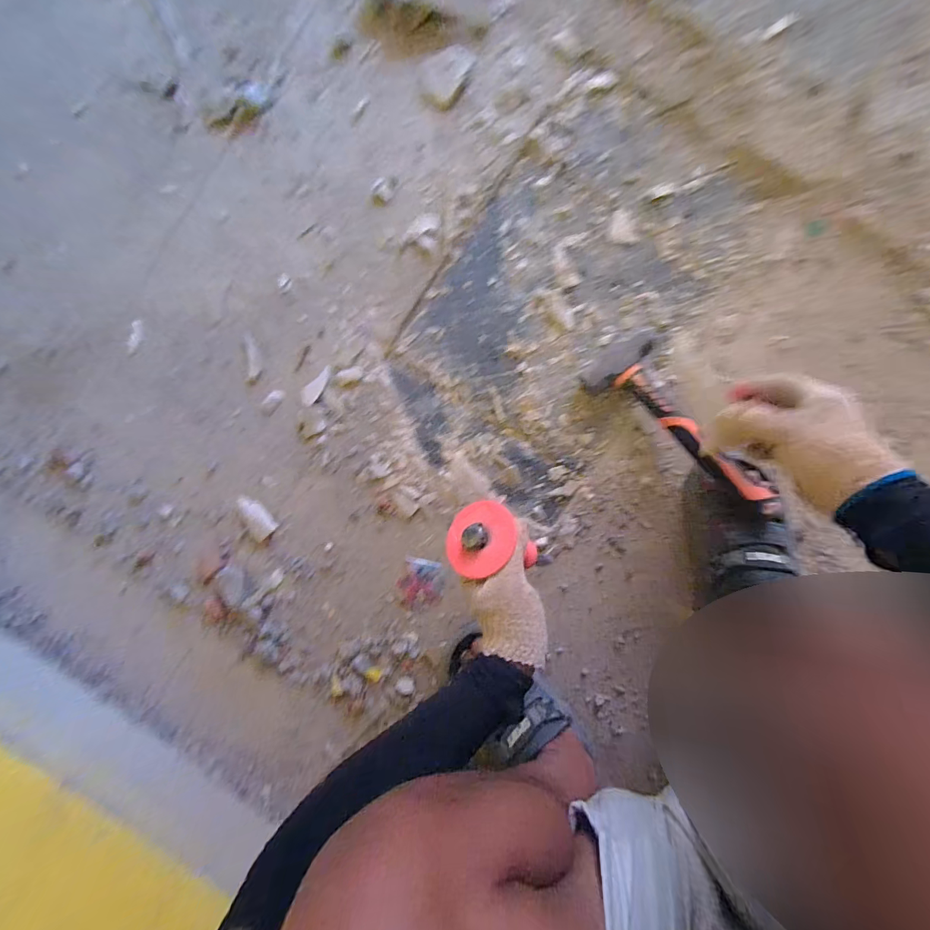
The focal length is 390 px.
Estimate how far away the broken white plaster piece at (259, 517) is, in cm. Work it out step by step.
Edge pixels: (238, 497), (269, 539)
Real size across the view ≈ 7.4 cm
Apparent size = √((269 - 238)² + (539 - 497)²) = 52 px
Depth = focal length · real size / apparent size = 390 · 7.4 / 52 = 55.5 cm
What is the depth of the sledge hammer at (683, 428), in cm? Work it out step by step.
Edge pixels: (586, 368), (780, 509)
Real size across the view ≈ 30.6 cm
Apparent size = √((780 - 586)² + (509 - 368)²) = 240 px
Depth = focal length · real size / apparent size = 390 · 30.6 / 240 = 49.7 cm
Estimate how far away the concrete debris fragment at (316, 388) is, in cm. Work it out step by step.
Edge pixels: (301, 401), (331, 372)
Real size across the view ≈ 5.8 cm
Apparent size = √((331 - 301)² + (401 - 372)²) = 42 px
Depth = focal length · real size / apparent size = 390 · 5.8 / 42 = 53.9 cm
